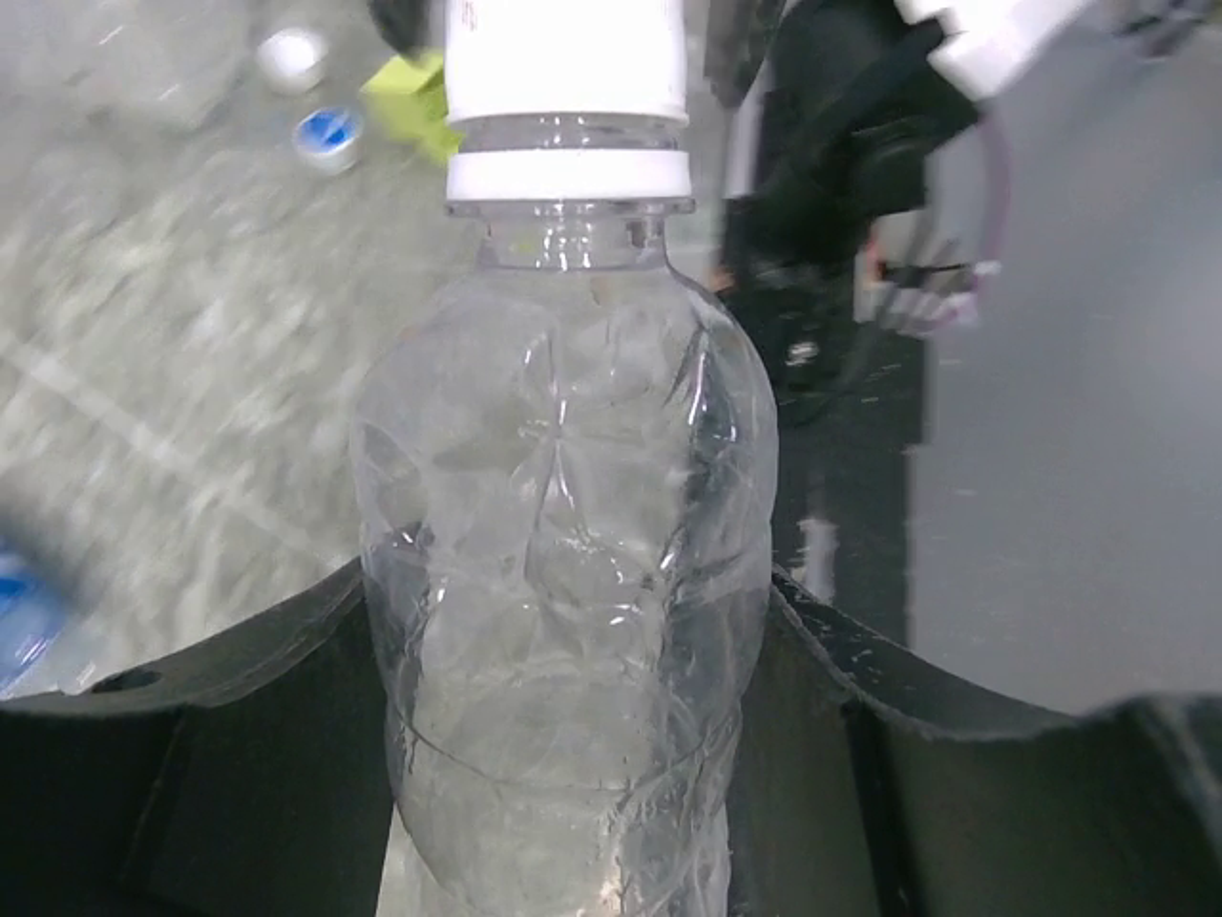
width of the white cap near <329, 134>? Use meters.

0.034

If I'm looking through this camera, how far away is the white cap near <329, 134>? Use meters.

0.397

